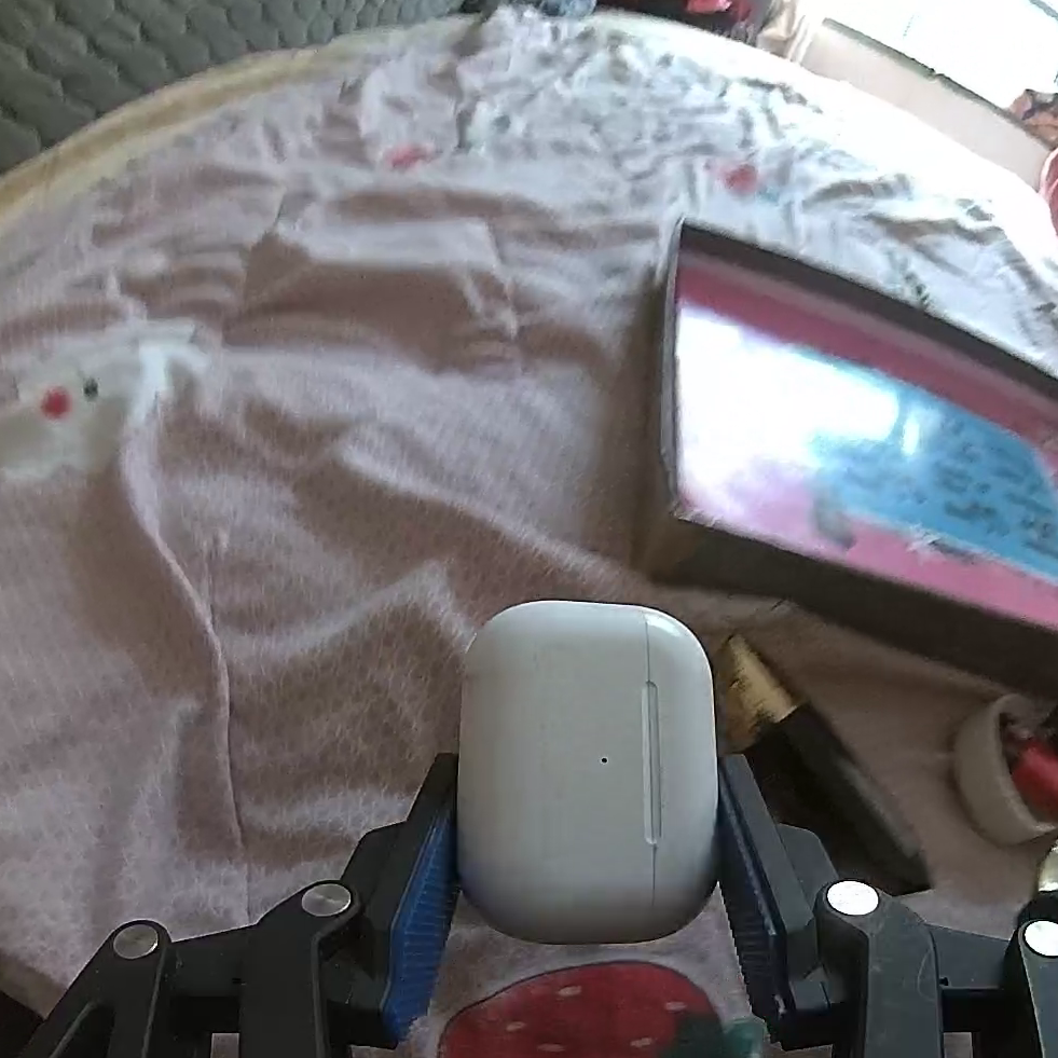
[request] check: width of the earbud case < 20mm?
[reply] no
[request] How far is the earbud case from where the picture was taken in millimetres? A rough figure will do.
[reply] 100
